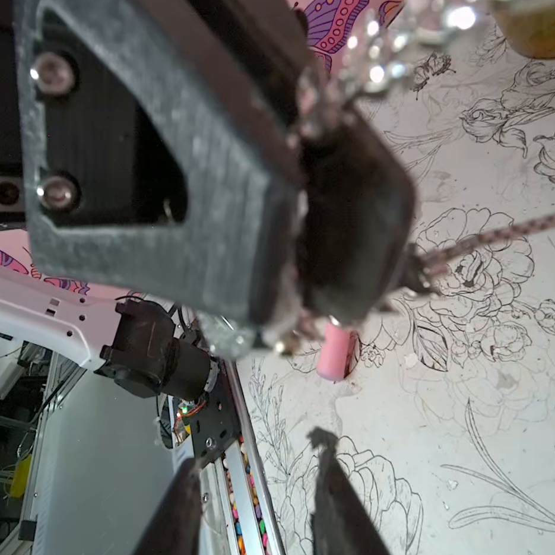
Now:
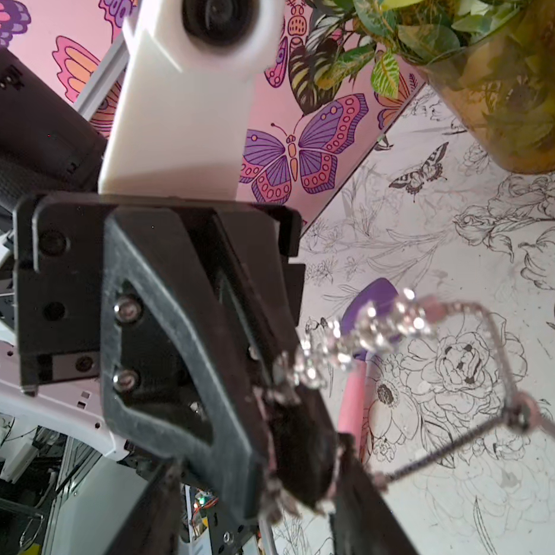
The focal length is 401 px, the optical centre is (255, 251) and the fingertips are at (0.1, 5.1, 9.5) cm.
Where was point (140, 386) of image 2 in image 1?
[80, 203]
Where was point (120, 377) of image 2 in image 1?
[48, 187]
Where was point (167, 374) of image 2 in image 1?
[120, 192]
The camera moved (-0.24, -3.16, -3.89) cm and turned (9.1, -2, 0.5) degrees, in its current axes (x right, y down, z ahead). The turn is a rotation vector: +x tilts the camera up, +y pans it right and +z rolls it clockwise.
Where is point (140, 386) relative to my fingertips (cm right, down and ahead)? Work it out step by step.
In image 1: (80, 203)
Lens distortion: small, but non-square pixels can throw off triangulation
Depth ≈ 12.2 cm
Right of the camera ≈ -3.5 cm
Down from the camera ≈ 3.8 cm
Offset = (right, down, depth) − fingertips = (-3.5, 3.8, 12.2) − (0.1, 5.1, 9.5) = (-3.6, -1.3, 2.7) cm
Between the fingers? no
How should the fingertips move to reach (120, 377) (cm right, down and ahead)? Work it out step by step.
In image 1: (48, 187)
Lens distortion: small, but non-square pixels can throw off triangulation
Depth ≈ 11.9 cm
Right of the camera ≈ -4.0 cm
Down from the camera ≈ 3.5 cm
Offset = (right, down, depth) − fingertips = (-4.0, 3.5, 11.9) − (0.1, 5.1, 9.5) = (-4.1, -1.6, 2.4) cm
Between the fingers? no
